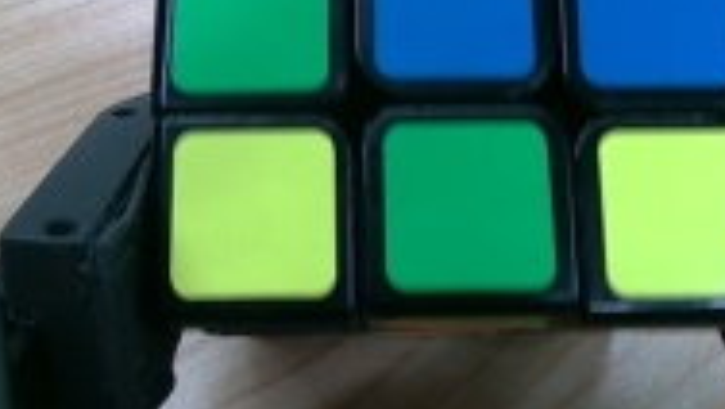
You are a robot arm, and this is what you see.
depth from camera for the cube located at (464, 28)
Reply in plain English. The camera is 8.2 cm from the cube located at (464, 28).
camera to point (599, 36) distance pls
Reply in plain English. 8.3 cm or so.
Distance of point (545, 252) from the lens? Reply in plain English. Around 8.0 cm.
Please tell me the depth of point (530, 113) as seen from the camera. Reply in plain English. About 8.2 cm.
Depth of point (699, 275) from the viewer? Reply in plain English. I'd estimate 8.1 cm.
